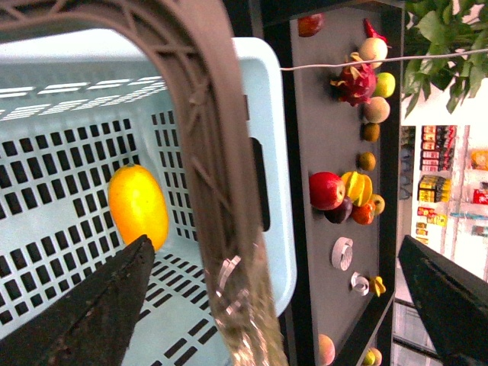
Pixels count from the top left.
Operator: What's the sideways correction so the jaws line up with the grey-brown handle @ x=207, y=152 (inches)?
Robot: left by 0.7 inches
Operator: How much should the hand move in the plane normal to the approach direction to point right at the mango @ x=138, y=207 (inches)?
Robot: left by 4.9 inches / down by 4.6 inches
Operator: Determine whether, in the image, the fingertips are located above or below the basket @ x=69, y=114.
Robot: below
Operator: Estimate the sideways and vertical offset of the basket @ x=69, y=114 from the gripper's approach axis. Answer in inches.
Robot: left by 7.7 inches / down by 1.0 inches
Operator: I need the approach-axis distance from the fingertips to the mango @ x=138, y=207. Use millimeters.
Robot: 195 millimeters
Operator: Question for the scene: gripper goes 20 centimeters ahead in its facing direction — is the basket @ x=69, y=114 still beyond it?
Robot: yes
